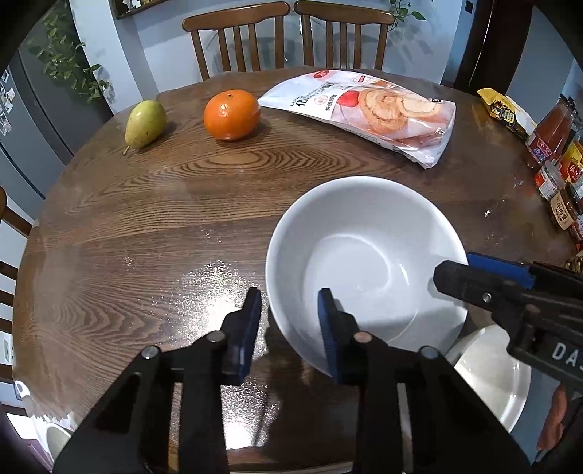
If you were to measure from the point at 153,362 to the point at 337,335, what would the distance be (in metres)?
0.071

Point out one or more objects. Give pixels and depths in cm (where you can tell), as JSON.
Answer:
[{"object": "yellow snack packet", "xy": [505, 113]}, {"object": "pear", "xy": [145, 123], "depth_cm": 20.2}, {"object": "large white bowl", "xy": [368, 255], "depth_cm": 15.6}]

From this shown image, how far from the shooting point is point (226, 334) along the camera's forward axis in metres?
0.081

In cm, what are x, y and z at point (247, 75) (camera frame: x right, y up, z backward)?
(-8.2, 29.3, -31.9)

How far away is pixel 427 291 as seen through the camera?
0.125 metres

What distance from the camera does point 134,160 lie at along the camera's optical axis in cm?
22.5

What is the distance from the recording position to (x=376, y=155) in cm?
21.1

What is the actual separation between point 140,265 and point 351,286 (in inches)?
6.78

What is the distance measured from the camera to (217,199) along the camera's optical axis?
187 mm

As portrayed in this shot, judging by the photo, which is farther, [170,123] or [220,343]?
[170,123]

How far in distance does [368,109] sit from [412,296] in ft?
0.567

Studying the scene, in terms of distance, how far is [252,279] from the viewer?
154 millimetres

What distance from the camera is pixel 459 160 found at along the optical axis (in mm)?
214

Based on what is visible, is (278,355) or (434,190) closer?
(278,355)

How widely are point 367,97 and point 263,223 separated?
6.53 inches

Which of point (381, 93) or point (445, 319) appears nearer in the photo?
point (445, 319)

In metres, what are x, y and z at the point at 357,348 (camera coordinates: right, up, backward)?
(0.024, -0.041, -0.073)

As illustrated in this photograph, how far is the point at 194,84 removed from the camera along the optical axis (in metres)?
0.322
